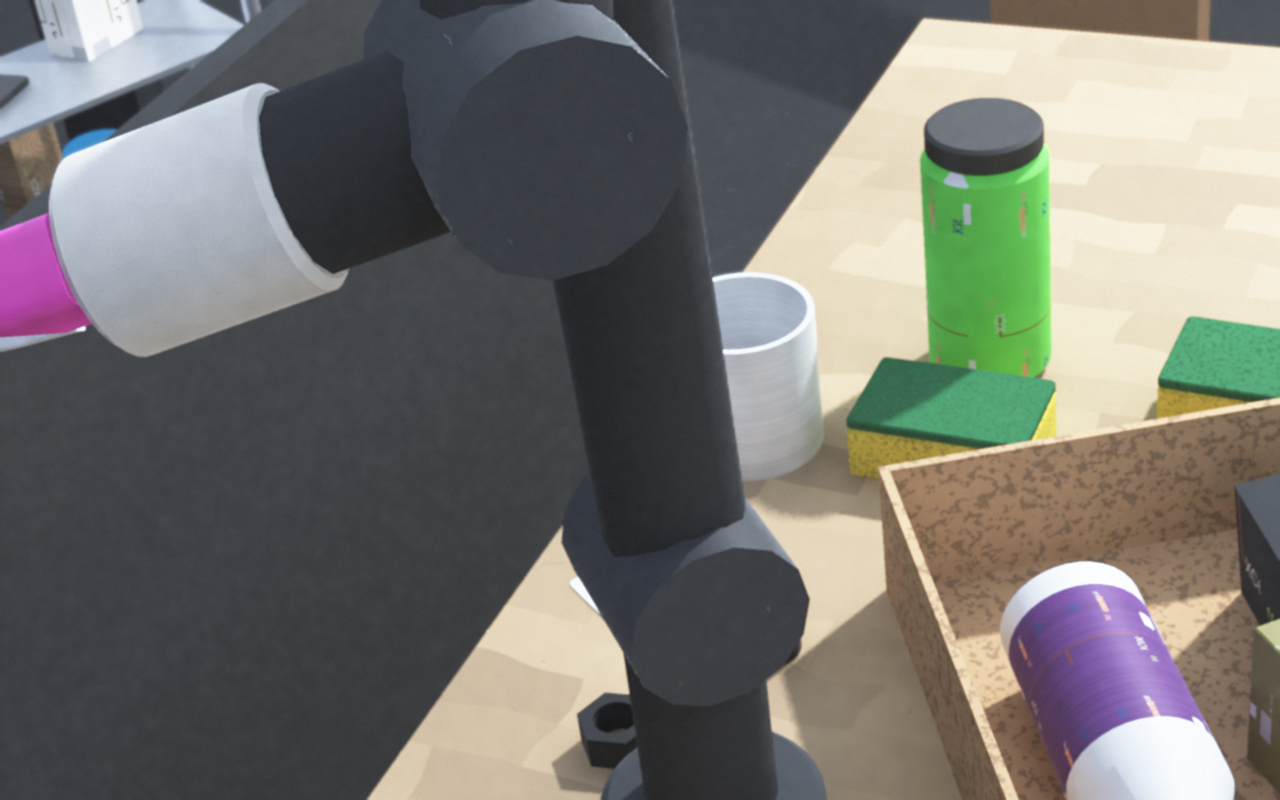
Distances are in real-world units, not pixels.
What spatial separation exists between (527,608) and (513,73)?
22.04 inches

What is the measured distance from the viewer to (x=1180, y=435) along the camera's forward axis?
1.084 metres

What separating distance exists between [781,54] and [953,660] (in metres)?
2.610

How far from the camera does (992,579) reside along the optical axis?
111.0 centimetres

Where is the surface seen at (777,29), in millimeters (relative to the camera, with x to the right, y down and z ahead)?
(215, -581, 3560)

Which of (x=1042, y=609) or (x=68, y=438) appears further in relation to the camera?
(x=68, y=438)

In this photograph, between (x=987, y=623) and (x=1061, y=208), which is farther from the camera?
(x=1061, y=208)

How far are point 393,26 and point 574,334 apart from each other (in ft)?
0.591

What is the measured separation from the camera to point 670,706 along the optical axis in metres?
0.902

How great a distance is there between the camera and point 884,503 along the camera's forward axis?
107.5 cm

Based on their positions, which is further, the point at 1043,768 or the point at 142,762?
the point at 142,762

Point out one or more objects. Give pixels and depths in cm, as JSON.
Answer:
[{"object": "jar", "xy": [987, 236], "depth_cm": 118.5}]

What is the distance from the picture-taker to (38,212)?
110.0 centimetres

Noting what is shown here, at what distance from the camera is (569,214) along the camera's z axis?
0.640 meters

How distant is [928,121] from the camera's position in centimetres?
119.3

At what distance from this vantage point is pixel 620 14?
0.732 metres

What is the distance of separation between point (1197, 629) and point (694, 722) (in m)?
0.288

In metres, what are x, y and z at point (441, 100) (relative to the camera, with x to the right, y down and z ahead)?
(-0.054, -0.082, 0.621)
